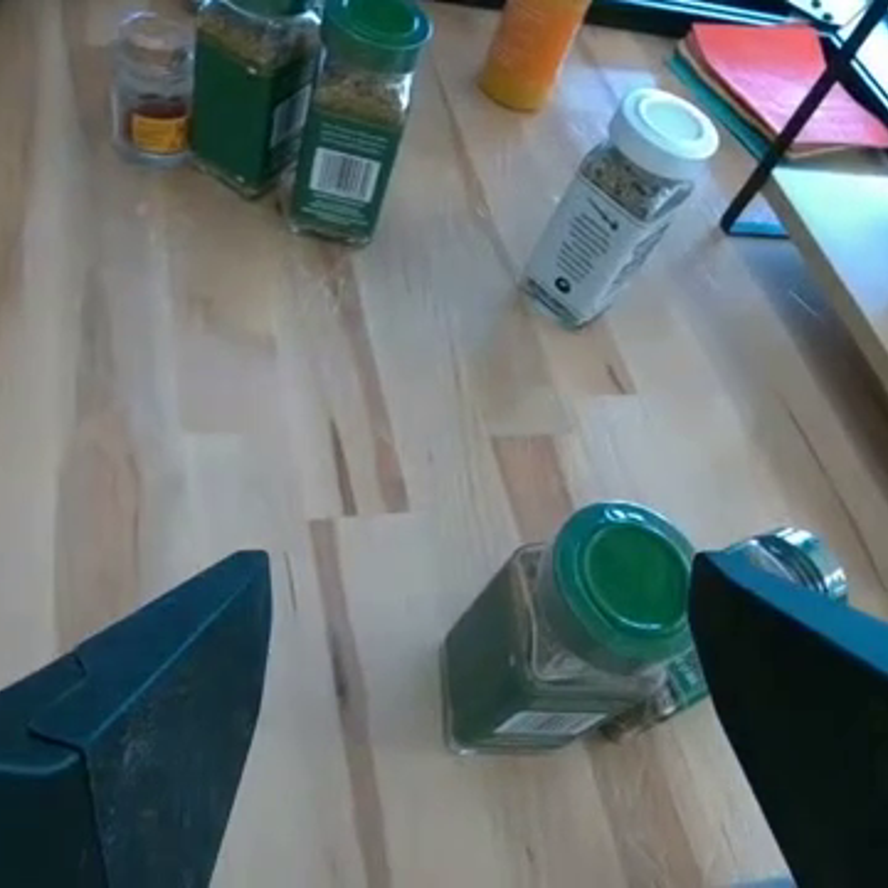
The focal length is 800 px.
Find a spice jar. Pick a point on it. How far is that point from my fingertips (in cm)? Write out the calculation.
Where the fingertips would meet: at (487, 585), depth ≈ 10.9 cm
Spice jar: at (632, 186), depth ≈ 34.3 cm
Ahead = object depth - fingertip depth = 34.3 - 10.9 = 23.4 cm
Right of the fingertips ≈ 8.5 cm
Down from the fingertips ≈ -13.2 cm
Distance = sqrt(ahead^2 + right^2 + down^2) = sqrt(23.4^2 + 8.5^2 + (-13.2)^2) = 28.2 cm
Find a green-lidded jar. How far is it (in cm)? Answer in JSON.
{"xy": [561, 642], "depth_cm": 20.4}
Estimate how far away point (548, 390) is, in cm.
38.2
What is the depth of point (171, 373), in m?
0.331
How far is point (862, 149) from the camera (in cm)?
58.4
